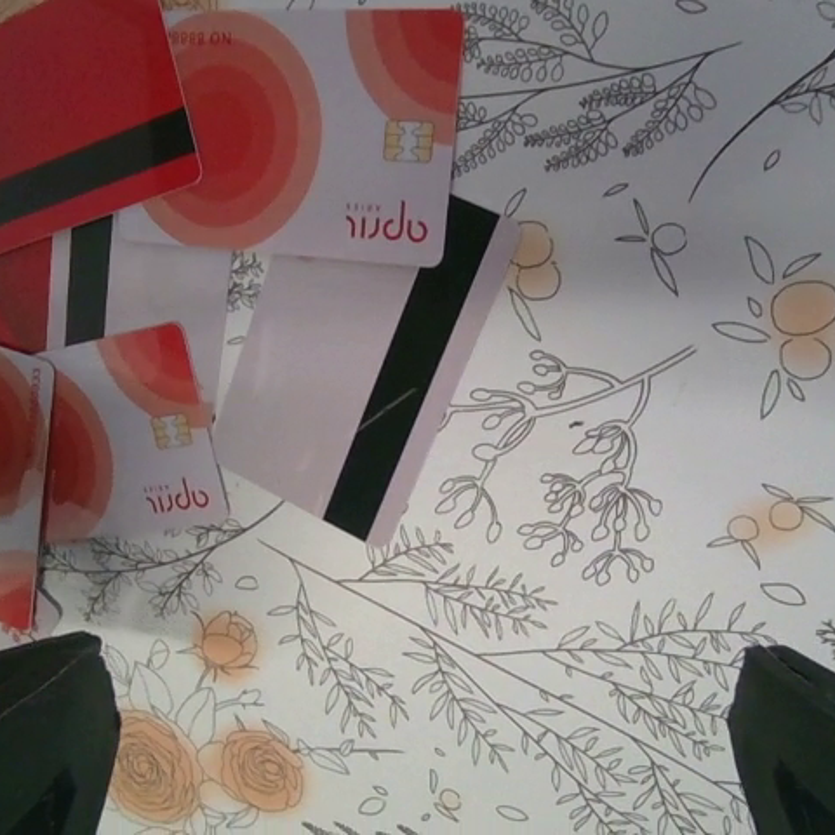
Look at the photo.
fingertip-to-red card located at (51,131) distance:
6.9 inches.
